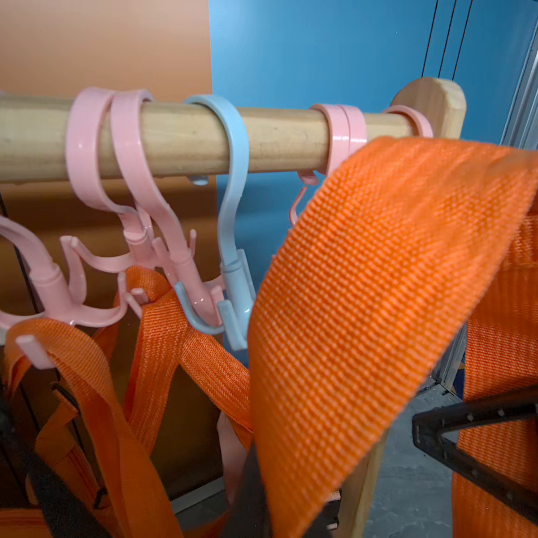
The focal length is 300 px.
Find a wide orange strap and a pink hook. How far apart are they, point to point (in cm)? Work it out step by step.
Wide orange strap: at (358, 245), depth ~ 6.5 cm
Pink hook: at (140, 182), depth ~ 11.5 cm
Gap across the image ~ 7.4 cm
Depth gap = 11.5 - 6.5 = 5.0 cm
Total distance = sqrt(gap across the image**2 + depth gap**2) = sqrt(7.4**2 + 5.0**2) = 8.9 cm
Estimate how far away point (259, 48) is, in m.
0.324
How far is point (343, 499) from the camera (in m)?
0.329
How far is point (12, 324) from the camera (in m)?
0.149
